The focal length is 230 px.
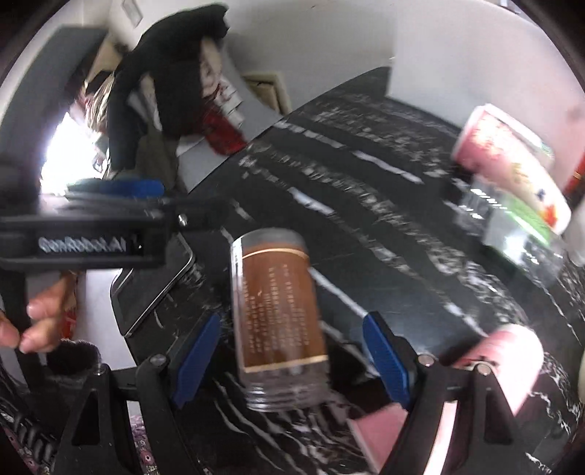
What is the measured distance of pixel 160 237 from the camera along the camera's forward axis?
0.067 metres

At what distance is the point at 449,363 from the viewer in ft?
0.443

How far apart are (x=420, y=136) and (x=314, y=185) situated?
183 millimetres

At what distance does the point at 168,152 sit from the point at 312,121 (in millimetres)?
601

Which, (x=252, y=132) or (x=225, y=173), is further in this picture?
(x=252, y=132)

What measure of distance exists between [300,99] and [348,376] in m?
0.934

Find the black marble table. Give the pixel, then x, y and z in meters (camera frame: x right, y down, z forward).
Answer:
(384,234), at (0.089, -0.017, 0.201)

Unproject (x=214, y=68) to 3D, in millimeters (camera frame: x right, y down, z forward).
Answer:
(-277, -667, 576)

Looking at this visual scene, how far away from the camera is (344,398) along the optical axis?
14.6 cm

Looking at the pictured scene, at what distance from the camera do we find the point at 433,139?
9.65 inches

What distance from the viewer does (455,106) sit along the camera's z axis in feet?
0.738

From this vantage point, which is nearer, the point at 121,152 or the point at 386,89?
the point at 386,89

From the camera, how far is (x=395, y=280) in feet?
0.590

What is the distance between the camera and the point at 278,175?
267mm

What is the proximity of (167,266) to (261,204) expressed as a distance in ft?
0.435

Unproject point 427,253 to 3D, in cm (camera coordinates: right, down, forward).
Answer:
(12.8, 0.1, 18.2)

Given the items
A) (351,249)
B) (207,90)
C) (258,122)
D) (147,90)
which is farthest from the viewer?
(258,122)

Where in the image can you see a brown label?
[280, 318]

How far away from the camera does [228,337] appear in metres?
0.190
